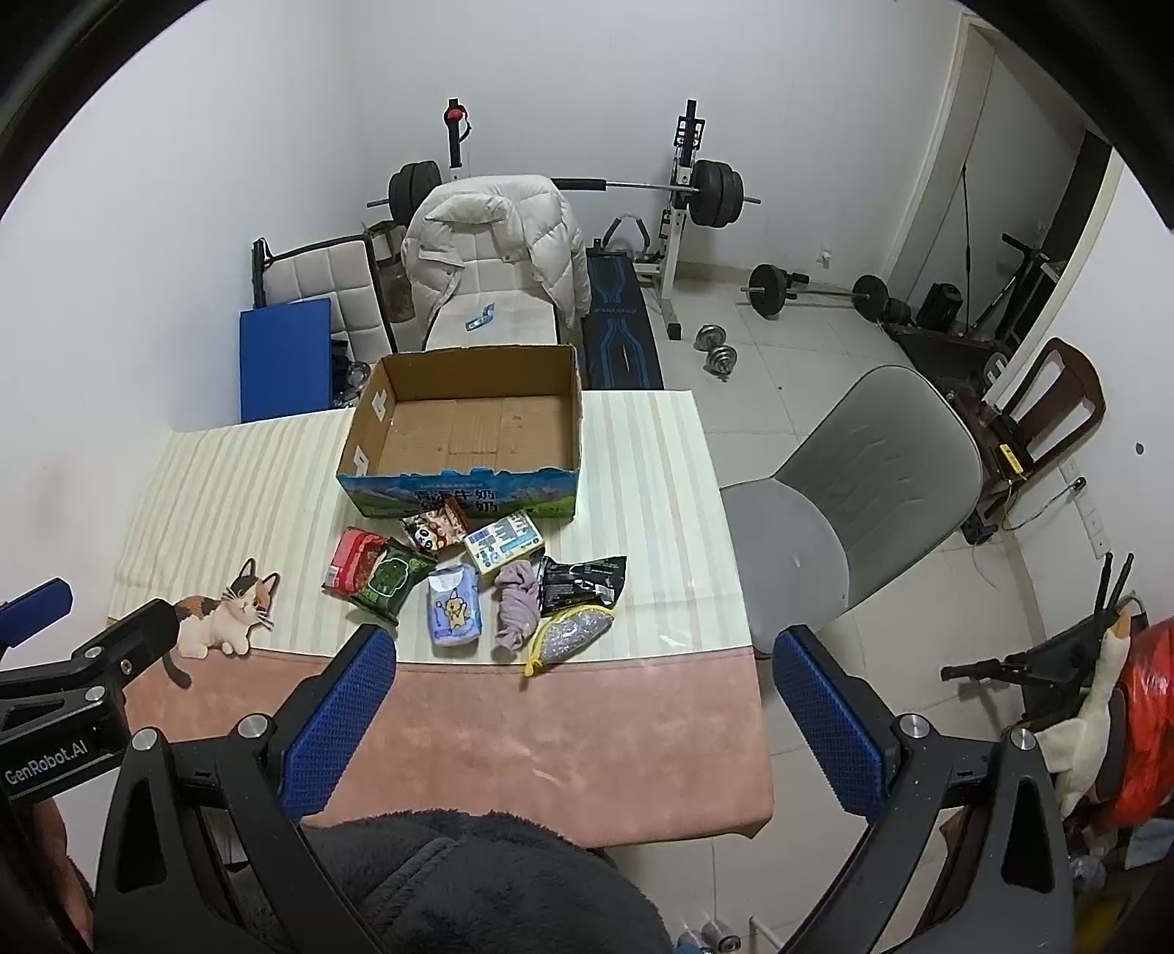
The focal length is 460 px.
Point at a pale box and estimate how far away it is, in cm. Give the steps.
Location: (507, 541)
Opposite edges: (471, 558), (536, 527)
Apparent size = √((536 − 471)² + (558 − 527)²) = 72 px
Real size ≈ 9.5 cm
Distance = focal length × real size / apparent size = 460 × 9.5 / 72 = 60.7 cm
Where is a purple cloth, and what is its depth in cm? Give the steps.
Location: (516, 602)
Opposite edges: (517, 559), (517, 652)
Apparent size = 652 − 559 = 93 px
Real size ≈ 11.7 cm
Distance = focal length × real size / apparent size = 460 × 11.7 / 93 = 57.9 cm
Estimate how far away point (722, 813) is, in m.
0.43
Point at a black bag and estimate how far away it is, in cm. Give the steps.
Location: (584, 580)
Opposite edges: (540, 586), (623, 585)
Apparent size = √((623 − 540)² + (586 − 585)²) = 83 px
Real size ≈ 10.6 cm
Distance = focal length × real size / apparent size = 460 × 10.6 / 83 = 58.7 cm
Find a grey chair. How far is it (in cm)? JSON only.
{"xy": [852, 507], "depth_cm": 88.1}
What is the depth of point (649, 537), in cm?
62.9
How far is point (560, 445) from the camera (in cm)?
69.1
